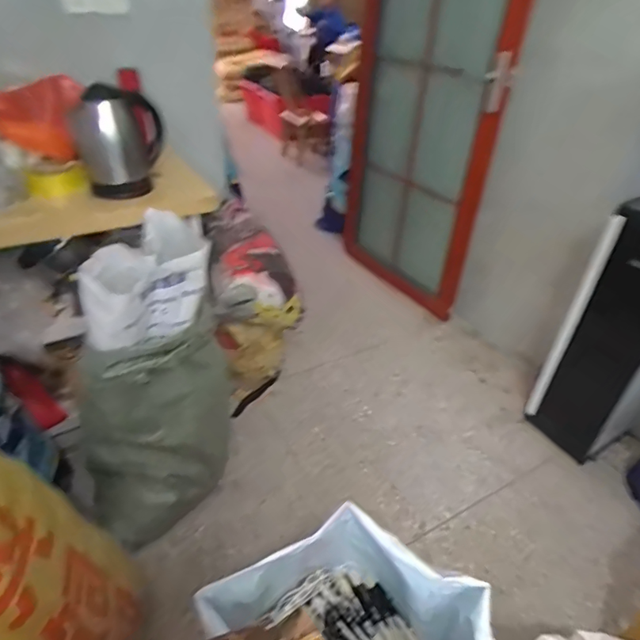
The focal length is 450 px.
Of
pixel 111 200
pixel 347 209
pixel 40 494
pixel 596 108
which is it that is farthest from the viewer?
pixel 347 209

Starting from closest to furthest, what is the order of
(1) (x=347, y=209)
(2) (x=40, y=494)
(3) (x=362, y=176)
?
(2) (x=40, y=494) < (3) (x=362, y=176) < (1) (x=347, y=209)

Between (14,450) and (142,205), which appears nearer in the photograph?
(14,450)

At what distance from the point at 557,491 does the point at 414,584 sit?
91.4 centimetres

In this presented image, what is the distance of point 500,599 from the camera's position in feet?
3.715

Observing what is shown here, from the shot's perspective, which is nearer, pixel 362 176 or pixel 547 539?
pixel 547 539

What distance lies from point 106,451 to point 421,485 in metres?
0.909

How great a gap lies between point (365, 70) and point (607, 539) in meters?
2.019

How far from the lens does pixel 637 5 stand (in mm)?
1197

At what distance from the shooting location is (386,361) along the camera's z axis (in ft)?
6.095

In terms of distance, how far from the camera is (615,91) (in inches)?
52.27

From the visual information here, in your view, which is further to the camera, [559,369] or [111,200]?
[559,369]

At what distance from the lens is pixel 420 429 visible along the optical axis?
1.566 m

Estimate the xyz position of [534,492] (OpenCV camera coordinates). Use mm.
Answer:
(664, 534, 1391)

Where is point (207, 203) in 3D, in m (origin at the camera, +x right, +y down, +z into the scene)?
(-0.324, -0.335, 1.287)

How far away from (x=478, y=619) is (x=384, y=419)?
97.4cm

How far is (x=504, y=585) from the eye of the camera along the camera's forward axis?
1.160 meters

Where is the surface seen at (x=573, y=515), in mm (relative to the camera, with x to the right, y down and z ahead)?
(754, 580, 1332)

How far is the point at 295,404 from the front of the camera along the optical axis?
64.24 inches

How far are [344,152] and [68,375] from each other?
1876 millimetres

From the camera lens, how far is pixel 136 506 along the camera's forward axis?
3.754 ft

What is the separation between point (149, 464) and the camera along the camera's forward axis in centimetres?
110.6

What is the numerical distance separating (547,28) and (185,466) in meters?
1.614
